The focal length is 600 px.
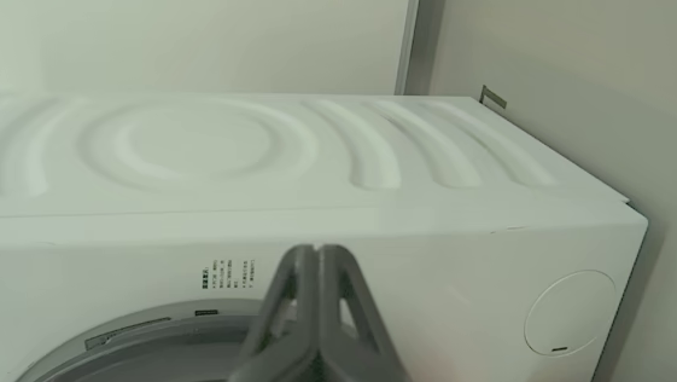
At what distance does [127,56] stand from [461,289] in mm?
704

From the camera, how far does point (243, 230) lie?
1.599 feet

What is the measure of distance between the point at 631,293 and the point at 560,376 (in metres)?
0.123

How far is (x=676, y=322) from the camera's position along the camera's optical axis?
58.0 cm

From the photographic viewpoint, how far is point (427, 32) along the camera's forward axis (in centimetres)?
110.6

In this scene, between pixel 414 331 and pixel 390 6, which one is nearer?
pixel 414 331

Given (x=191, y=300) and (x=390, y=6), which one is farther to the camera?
(x=390, y=6)

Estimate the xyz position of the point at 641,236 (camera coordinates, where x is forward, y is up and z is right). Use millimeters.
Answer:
(572, -43, 280)

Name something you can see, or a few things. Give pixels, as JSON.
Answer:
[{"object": "machine", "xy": [200, 162]}]

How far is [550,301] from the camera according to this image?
56.2 centimetres

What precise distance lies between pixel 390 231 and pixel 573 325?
0.221 m

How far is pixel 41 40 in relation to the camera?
3.060 ft

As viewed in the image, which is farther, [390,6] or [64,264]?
[390,6]

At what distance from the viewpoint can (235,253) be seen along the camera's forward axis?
482 mm

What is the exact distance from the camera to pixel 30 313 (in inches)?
18.19

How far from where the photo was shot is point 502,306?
1.811ft

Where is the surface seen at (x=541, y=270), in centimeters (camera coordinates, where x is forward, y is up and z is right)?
(54.9, -7.2, 18.2)

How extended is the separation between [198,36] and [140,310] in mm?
622
